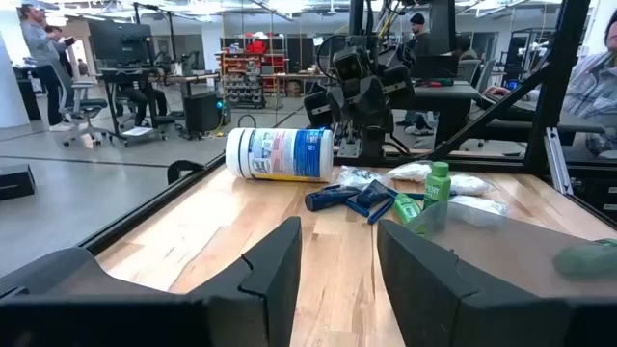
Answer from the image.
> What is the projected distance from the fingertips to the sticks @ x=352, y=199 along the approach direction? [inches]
11 in
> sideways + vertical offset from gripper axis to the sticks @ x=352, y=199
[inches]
right 2 in, down 5 in
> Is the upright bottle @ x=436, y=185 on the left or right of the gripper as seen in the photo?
right
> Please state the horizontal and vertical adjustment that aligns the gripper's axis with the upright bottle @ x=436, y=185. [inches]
right 5 in, down 3 in
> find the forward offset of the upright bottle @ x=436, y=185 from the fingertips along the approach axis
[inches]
9 in
